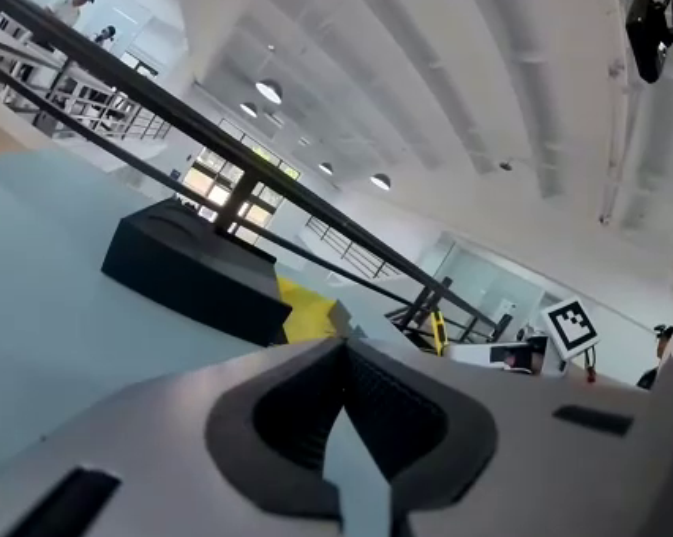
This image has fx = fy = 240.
Q: If you stretched a string from the box at (193, 267) straight to the surface at (172, 324), how long would it be? (Unit: m) Format: JSON
A: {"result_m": 0.08}
Q: How far from the surface at (323, 190) is the surface at (447, 163)? (Unit: m) Format: JSON
A: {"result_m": 3.98}
Q: For the surface at (172, 324) and the surface at (313, 95), whose distance to the camera is larger? Format: JSON
A: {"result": "surface at (313, 95)"}
